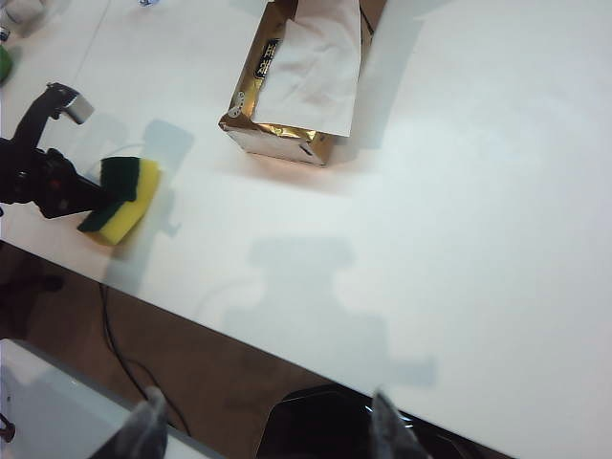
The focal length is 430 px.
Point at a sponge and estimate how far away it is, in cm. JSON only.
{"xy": [130, 179], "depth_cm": 48.8}
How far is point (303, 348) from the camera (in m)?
0.366
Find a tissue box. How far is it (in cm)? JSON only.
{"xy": [285, 142], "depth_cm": 38.2}
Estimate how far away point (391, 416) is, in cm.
9.1
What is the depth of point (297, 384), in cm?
122.1
